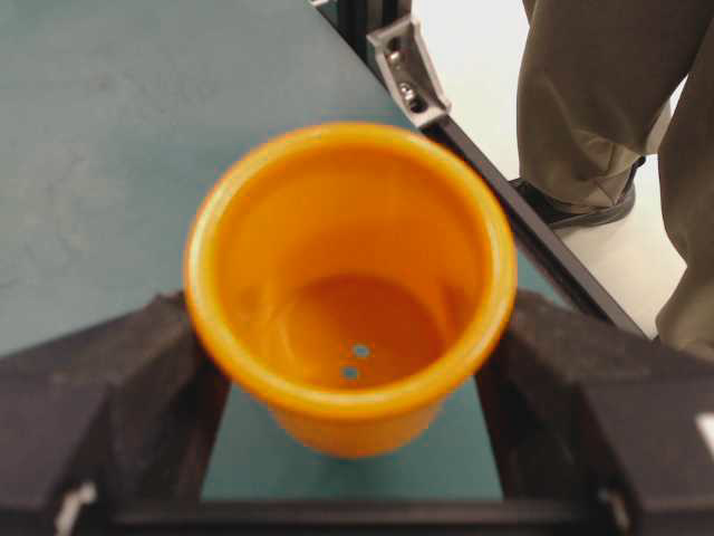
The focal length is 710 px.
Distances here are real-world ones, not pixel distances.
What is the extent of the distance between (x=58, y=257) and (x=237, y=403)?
0.254 ft

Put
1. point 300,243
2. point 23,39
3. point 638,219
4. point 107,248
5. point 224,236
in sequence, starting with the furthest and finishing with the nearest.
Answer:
point 638,219 → point 23,39 → point 107,248 → point 300,243 → point 224,236

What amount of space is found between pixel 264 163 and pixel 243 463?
0.299 ft

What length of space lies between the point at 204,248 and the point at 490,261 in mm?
50

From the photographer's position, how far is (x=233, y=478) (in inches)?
7.38

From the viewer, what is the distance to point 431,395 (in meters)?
0.11

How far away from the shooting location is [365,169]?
0.472 feet

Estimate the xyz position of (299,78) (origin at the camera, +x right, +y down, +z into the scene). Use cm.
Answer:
(-1.6, -6.7, 26.1)

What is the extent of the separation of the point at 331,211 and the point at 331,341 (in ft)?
0.11

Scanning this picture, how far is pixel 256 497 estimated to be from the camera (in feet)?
0.61

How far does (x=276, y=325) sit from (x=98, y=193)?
0.10 meters

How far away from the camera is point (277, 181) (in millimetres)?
141

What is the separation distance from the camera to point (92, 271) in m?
0.22

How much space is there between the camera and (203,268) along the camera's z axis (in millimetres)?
122

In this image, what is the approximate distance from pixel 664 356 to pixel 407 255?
74mm

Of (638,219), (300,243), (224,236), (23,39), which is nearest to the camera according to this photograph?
(224,236)

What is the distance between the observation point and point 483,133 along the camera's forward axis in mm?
1212

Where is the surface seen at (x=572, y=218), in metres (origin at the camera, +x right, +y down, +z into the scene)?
(0.338, -0.065, 1.048)

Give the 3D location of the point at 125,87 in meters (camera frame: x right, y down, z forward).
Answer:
(-0.080, -0.064, 0.261)

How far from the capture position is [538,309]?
0.12 metres

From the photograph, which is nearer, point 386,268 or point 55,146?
point 386,268

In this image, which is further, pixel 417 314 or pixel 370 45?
pixel 370 45
